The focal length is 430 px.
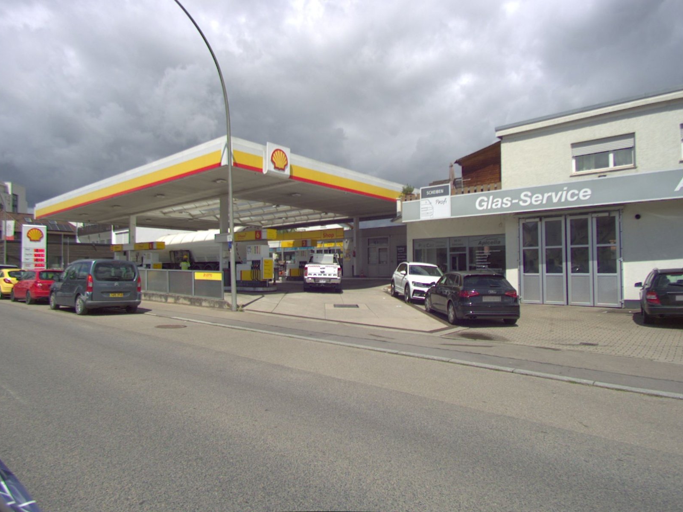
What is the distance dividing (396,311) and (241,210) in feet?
56.5

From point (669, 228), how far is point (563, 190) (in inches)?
138

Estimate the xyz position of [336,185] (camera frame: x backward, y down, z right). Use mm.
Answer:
(-20104, -3218, -268)

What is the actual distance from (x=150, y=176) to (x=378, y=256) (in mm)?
16856

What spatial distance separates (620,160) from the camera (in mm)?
16120

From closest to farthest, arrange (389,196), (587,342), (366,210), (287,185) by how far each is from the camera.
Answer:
(587,342), (287,185), (389,196), (366,210)

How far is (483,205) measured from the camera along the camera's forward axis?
17866 millimetres

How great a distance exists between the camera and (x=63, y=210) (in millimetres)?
26397

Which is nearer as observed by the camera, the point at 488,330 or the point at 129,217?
the point at 488,330

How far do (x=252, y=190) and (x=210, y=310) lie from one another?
7551 mm

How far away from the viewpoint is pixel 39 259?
3626 centimetres

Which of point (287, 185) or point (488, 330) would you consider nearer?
point (488, 330)

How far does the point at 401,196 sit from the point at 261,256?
7901 mm

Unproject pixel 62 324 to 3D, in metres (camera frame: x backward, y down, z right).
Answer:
(-11.47, 1.81, -7.66)

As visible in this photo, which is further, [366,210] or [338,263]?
[366,210]

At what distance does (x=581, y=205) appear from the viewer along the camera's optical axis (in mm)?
15628

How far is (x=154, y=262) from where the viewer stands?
27279 millimetres

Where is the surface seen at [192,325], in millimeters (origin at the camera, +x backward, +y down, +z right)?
(-11655, 1876, -4124)

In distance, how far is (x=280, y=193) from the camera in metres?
21.5

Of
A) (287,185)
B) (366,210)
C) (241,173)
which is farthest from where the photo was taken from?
(366,210)

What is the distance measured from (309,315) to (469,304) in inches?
200

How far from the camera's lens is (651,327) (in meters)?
10.9

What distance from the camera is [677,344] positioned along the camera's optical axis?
28.4 feet
